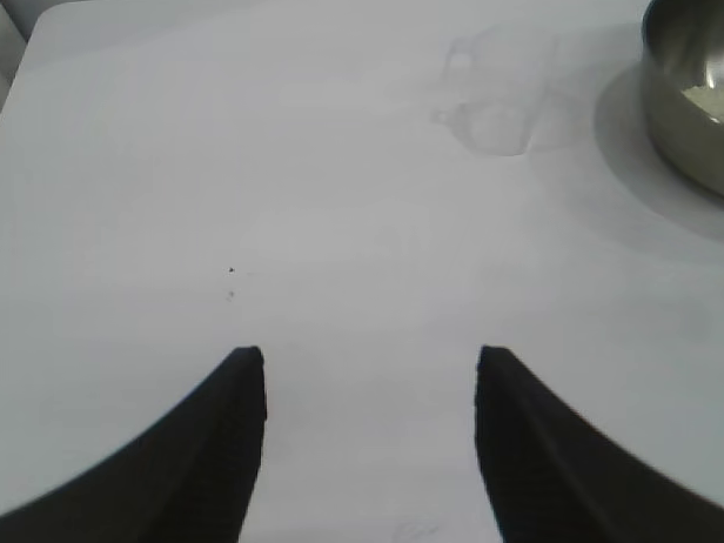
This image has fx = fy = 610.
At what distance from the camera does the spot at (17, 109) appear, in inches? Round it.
about 20 in
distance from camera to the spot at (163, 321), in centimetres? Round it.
about 39 cm
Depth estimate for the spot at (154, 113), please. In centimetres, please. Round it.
about 49 cm
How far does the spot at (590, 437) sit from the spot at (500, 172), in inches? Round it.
about 15 in
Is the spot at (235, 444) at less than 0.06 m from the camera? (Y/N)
N
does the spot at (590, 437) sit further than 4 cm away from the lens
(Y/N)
Y
